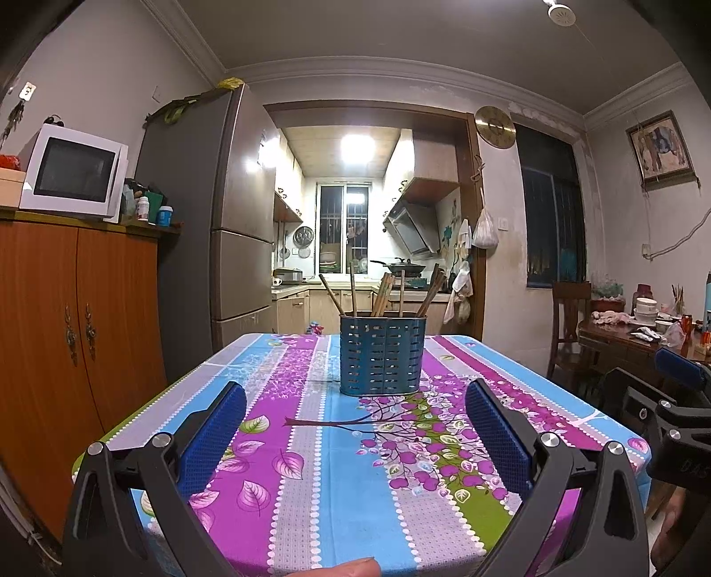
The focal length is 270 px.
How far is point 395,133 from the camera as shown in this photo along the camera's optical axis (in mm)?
2302

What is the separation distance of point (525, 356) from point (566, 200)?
1.376m

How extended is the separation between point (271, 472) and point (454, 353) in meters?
0.589

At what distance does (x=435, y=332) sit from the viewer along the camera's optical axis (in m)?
1.927

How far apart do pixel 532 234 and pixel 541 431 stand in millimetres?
1828

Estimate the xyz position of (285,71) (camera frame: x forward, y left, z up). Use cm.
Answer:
(140.4, 49.3, 166.8)

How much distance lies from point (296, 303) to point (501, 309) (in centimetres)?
153.4

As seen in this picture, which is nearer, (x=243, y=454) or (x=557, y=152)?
(x=243, y=454)

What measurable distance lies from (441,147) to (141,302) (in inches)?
84.01

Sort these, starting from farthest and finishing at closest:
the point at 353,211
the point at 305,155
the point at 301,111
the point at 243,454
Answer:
the point at 353,211, the point at 305,155, the point at 301,111, the point at 243,454

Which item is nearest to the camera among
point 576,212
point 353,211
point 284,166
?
point 576,212

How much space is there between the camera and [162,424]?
11.73 inches

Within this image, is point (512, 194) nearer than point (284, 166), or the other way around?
point (512, 194)

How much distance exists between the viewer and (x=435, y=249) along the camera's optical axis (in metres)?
2.449

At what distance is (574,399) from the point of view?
1.198 ft

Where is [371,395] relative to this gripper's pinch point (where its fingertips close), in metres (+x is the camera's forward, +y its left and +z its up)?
(0.330, -0.031, -0.129)

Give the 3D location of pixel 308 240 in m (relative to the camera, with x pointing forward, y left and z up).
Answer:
(3.702, 0.639, 0.855)

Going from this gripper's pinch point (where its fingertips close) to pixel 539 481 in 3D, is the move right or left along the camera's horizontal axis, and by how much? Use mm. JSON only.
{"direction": "right", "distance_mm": 48}

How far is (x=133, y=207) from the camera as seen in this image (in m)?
0.686

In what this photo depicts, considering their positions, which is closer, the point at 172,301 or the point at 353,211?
the point at 172,301

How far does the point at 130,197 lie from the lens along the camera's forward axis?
26.46 inches

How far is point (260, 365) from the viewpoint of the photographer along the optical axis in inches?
23.18

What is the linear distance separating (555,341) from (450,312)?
2.938 feet

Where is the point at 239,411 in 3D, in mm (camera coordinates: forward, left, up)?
(103, 49, -47)

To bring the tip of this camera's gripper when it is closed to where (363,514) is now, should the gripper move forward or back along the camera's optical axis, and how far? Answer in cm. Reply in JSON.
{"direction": "forward", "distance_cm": 6.6}

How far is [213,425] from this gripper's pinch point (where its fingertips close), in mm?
71

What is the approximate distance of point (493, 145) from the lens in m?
1.529
